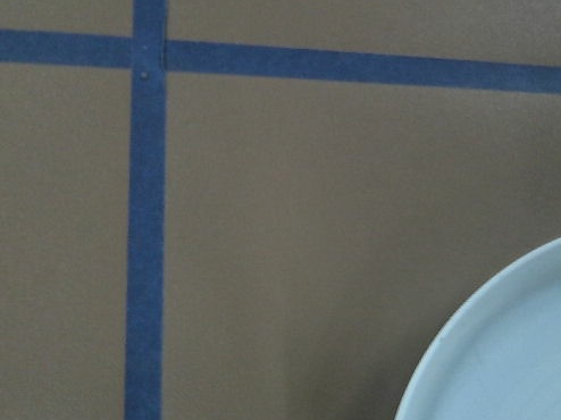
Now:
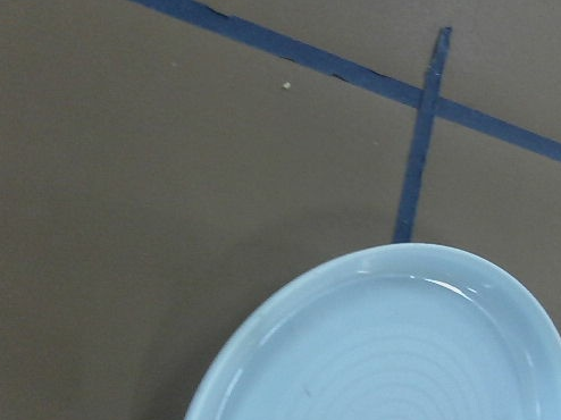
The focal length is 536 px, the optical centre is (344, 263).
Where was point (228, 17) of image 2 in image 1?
out of view
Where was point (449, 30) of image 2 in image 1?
out of view
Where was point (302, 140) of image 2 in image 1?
out of view
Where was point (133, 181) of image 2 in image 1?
out of view
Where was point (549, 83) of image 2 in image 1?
out of view
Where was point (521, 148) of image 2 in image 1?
out of view
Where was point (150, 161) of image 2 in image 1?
out of view
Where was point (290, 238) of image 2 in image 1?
out of view
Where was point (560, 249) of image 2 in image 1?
out of view
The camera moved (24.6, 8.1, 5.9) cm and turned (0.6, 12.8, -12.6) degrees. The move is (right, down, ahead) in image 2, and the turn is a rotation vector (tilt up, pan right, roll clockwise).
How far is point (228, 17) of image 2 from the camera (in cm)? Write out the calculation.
Match in image 1: out of view, so can't triangulate
Depth: about 21.7 cm
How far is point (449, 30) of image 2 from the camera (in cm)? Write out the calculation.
Match in image 1: out of view, so can't triangulate
Depth: about 26.0 cm
